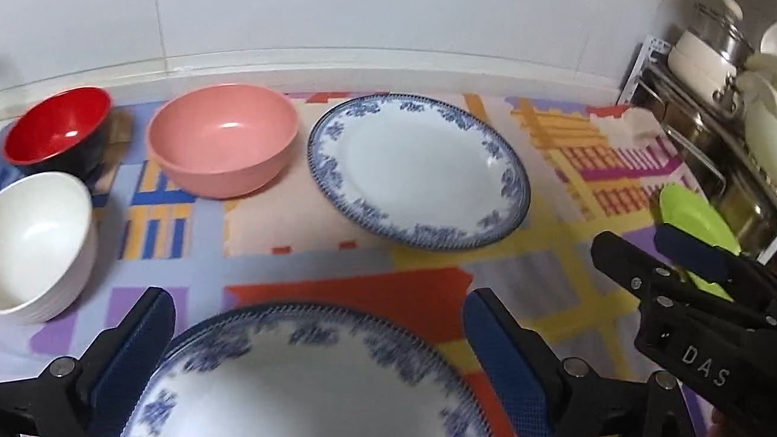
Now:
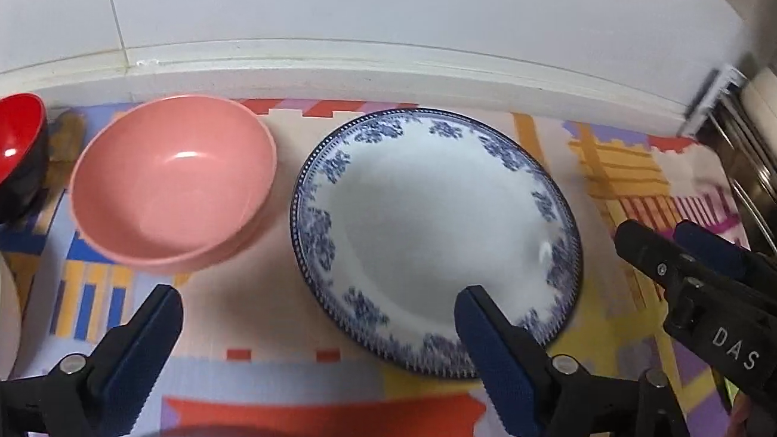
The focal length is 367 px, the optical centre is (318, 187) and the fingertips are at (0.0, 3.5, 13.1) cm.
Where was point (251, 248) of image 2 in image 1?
[280, 182]
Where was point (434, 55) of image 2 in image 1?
[402, 55]
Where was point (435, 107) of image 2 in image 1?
[403, 92]
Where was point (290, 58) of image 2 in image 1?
[295, 62]
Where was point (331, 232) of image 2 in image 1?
[338, 168]
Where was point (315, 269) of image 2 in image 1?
[330, 188]
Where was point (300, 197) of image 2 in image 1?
[312, 148]
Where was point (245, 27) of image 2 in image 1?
[261, 40]
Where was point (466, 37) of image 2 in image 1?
[422, 40]
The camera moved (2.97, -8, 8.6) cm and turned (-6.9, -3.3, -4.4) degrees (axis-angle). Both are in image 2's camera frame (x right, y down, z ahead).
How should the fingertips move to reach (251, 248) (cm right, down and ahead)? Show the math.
Match in image 1: (280, 182)
Lens distortion: small
Corrected for the turn = (280, 182) rotated by (6.9, 3.3, 4.4) degrees = (303, 136)
Parallax in y = 136 - 248 = -112 px
Pixels from centre = 136 - 187 = -51 px
Depth = (focal length · move down - pixels from centre · move ahead) / parallax = (367 · (-8) - (-51) · 8.6) / (-112) = (-2936 - (-438.6)) / (-112) = -2497.4 / (-112) = 22.3 cm
Right of the camera = (x - centre x) · depth / focal length = (251 - 318) · 22.3 / 367 = -4.1 cm
Down from the camera = (y - centre y) · depth / focal length = (248 - 187) · 22.3 / 367 = 3.7 cm
Offset = (right, down, depth) - fingertips = (-4.1, 3.7, 22.3) - (0.0, 3.5, 13.1) = (-4.1, 0.2, 9.2) cm
Would the fingertips close on that exact spot? no
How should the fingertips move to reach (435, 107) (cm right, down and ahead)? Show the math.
Match in image 1: (403, 92)
Lens distortion: small
Corrected for the turn = (403, 92) rotated by (6.9, 3.3, 4.4) degrees = (439, 49)
Parallax in y = 49 - 107 = -58 px
Pixels from centre = 49 - 187 = -138 px
Depth = (focal length · move down - pixels from centre · move ahead) / parallax = (367 · (-8) - (-138) · 8.6) / (-58) = (-2936 - (-1186.8)) / (-58) = -1749.2 / (-58) = 30.2 cm
Right of the camera ≈ 10.2 cm
Down from the camera ≈ -7.0 cm
Offset = (right, down, depth) - fingertips = (10.2, -7.0, 30.2) - (0.0, 3.5, 13.1) = (10.2, -10.5, 17.1) cm
Would the fingertips close on that exact spot? no
